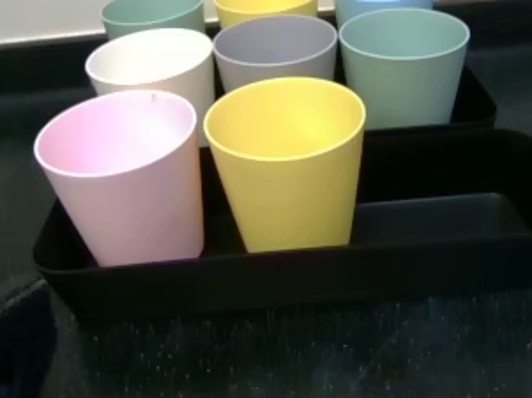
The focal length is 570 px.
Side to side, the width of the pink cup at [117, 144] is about 6.7 cm.
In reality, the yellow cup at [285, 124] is 6.4 cm wide.
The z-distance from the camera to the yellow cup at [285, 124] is 31.2 cm.
